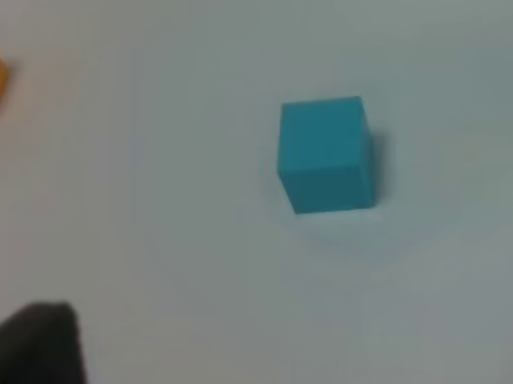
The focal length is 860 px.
The cyan-blue cube at (324,163) sits 39 cm from the camera.
Measured against the claw, the cyan-blue cube at (324,163) lies left.
